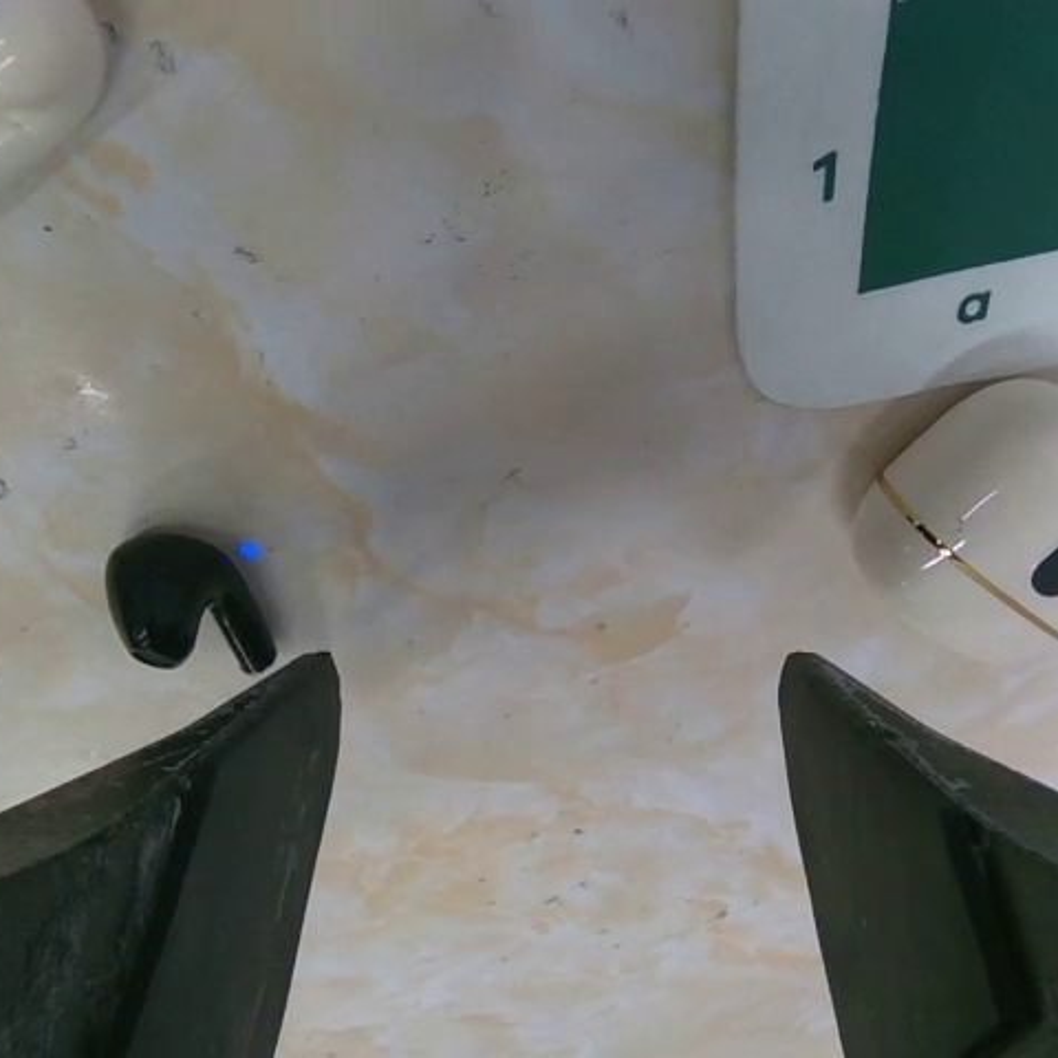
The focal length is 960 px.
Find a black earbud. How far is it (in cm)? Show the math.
Location: (173, 578)
Edges: (109, 595), (258, 606)
Span in the image = √((258 - 109)² + (606 - 595)²) = 149 px
Physical span ≈ 2.1 cm
Distance = focal length · physical span / span in the image = 960 · 2.1 / 149 = 13.5 cm
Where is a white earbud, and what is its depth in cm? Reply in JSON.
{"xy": [9, 54], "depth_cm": 8.4}
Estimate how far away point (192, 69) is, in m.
0.10
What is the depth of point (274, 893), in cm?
11.4
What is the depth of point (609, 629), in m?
0.17
